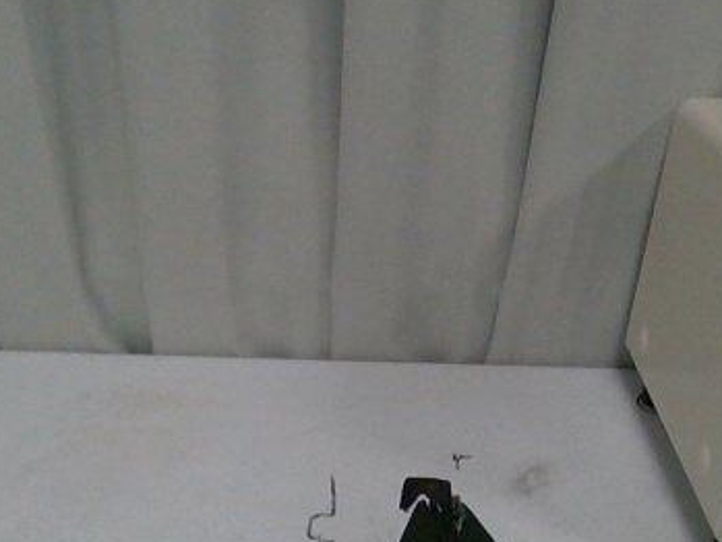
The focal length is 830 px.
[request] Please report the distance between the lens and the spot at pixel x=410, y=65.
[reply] 499 mm
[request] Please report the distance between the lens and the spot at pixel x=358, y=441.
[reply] 537 mm
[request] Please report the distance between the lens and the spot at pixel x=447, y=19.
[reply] 487 mm
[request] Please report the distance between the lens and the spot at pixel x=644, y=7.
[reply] 481 mm
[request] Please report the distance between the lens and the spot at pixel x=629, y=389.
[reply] 600 mm
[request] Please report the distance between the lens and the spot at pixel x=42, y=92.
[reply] 508 mm
